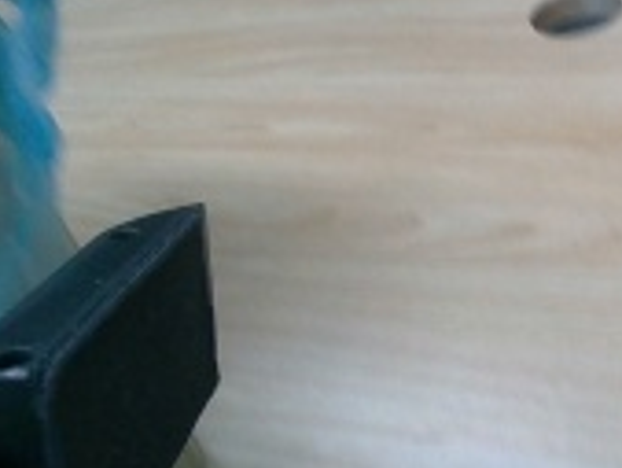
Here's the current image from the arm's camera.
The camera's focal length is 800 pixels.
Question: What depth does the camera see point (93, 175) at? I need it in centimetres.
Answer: 45.3 centimetres.

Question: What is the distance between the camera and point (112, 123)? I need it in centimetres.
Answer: 49.4 centimetres.

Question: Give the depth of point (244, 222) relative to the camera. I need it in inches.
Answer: 14.6 inches.

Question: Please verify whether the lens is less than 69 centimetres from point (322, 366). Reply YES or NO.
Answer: YES.

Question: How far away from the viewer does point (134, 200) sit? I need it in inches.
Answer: 16.5 inches.

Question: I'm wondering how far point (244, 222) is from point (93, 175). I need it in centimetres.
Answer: 12.2 centimetres.

